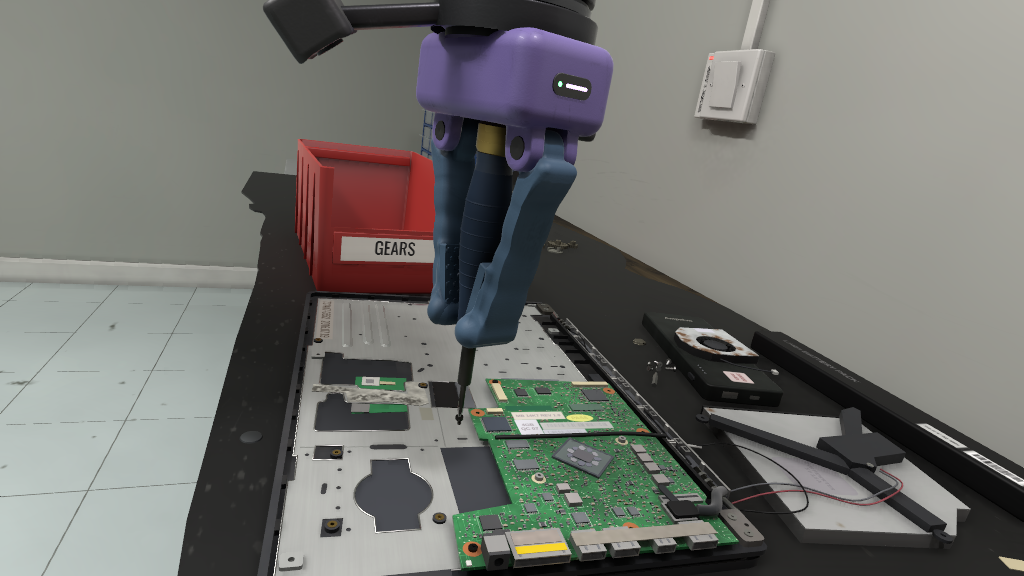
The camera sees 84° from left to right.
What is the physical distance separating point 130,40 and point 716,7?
2271 mm

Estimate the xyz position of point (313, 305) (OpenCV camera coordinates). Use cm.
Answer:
(-17.5, 1.5, 49.9)

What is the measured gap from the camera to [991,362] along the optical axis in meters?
0.469

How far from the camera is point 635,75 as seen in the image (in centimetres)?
98.1

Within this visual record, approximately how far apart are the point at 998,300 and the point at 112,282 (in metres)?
2.839

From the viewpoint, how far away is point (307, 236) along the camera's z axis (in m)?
0.622

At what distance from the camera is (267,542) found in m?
0.236

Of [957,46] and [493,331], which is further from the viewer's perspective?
[957,46]

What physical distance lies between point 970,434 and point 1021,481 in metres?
0.128

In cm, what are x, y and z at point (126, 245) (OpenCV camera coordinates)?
(-161.6, -17.8, 237.5)

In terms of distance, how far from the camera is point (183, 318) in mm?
2189

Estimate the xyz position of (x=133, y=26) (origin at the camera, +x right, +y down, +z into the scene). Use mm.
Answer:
(-1431, -988, 2142)

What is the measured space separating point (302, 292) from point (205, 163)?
217.8 centimetres

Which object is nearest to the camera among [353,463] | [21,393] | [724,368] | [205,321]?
[353,463]

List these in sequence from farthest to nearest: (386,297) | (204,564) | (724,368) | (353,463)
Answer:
1. (386,297)
2. (724,368)
3. (353,463)
4. (204,564)

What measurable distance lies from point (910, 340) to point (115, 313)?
97.27 inches

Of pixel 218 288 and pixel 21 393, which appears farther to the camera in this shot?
pixel 218 288

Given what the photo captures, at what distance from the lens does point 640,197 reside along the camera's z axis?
0.955 meters

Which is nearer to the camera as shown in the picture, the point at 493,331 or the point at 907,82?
the point at 493,331

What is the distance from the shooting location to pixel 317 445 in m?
0.307

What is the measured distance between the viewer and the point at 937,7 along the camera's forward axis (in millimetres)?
518

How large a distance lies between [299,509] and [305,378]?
127 millimetres

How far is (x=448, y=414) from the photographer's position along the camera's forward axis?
14.09 inches
